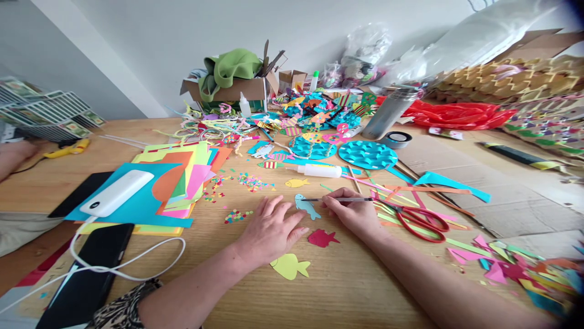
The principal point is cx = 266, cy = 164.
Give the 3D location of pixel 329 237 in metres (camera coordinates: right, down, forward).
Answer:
(0.118, 0.183, 0.269)

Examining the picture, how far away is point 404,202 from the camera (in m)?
0.312

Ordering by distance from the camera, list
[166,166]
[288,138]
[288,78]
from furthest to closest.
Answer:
[288,78]
[288,138]
[166,166]

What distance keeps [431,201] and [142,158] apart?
31.25 inches

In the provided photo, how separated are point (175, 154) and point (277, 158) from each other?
0.327m

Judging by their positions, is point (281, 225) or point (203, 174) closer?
point (281, 225)

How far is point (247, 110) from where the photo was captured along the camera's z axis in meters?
0.613

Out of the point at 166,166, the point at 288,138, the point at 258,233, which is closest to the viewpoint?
the point at 258,233

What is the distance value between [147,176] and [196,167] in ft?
0.414

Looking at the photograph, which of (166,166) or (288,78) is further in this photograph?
(288,78)

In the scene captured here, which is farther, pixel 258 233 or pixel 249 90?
pixel 249 90

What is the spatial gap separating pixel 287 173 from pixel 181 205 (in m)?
0.276

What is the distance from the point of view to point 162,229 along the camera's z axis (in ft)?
0.981

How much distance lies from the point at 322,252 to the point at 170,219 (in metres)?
0.321

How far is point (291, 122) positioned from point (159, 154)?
451 mm

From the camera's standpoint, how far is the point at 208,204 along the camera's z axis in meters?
0.339

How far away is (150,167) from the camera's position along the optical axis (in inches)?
16.73

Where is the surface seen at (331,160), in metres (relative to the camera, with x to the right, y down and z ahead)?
(0.189, -0.013, 0.415)

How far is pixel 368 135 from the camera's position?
47.6cm

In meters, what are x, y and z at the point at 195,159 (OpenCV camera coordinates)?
(-0.218, -0.017, 0.436)

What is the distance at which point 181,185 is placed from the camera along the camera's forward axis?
0.370 metres

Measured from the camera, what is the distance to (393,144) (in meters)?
0.418

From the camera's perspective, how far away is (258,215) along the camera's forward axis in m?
0.279
